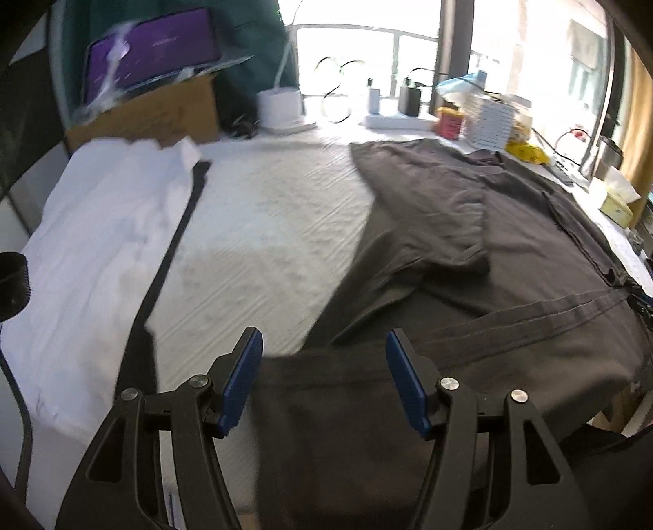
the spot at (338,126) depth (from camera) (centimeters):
43
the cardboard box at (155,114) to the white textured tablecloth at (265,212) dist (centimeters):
28
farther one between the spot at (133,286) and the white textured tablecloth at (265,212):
white textured tablecloth at (265,212)
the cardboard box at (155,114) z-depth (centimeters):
27
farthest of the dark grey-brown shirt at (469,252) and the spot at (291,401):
dark grey-brown shirt at (469,252)
